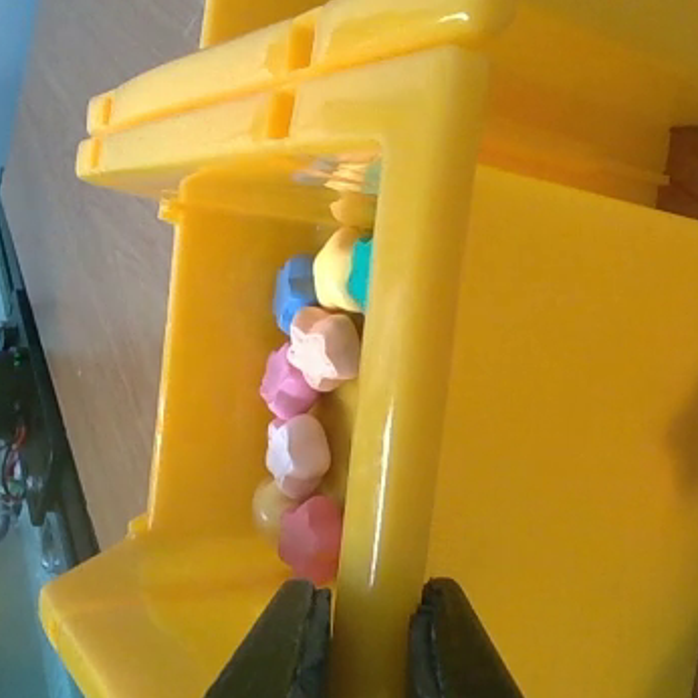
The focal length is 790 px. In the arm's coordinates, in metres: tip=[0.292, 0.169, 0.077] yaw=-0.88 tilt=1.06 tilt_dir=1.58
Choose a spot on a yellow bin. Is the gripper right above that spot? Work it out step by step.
Yellow bin: pixel (533, 436)
Going straight down, the gripper lands at: (545, 600)
Offset right in the image ≈ 0.006 m
Offset up in the image ≈ 0.023 m
Image right, in the arm's axes = (cos(yaw), sin(yaw)) = (cos(-0.88), sin(-0.88)) = (0.637, -0.771)
Image up, in the arm's axes = (-sin(yaw), cos(yaw)) = (0.771, 0.637)
Move = offset right · image right + offset up · image up = 0.006 · (0.637, -0.771) + 0.023 · (0.771, 0.637) = (0.022, 0.010) m
Target = tip + move = (0.292, 0.169) + (0.022, 0.010) = (0.314, 0.179) m
Distance to move = √(0.022² + 0.010²) = 0.024 m
Lined up (within 0.02 m)? 0.024 ≥ 0.02, so no
